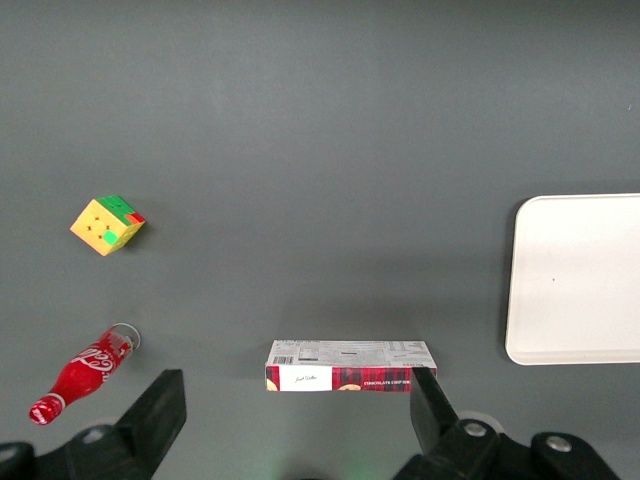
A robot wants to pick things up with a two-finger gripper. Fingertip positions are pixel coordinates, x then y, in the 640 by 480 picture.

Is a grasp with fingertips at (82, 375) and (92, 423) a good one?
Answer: No

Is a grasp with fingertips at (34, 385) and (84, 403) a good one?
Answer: Yes

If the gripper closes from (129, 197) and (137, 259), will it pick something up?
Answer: No

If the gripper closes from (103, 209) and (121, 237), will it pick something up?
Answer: No

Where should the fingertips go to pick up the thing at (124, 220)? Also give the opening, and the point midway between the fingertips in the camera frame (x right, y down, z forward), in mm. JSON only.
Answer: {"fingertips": [[102, 191], [117, 254]], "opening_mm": 90, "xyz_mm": [-299, -30, 540]}

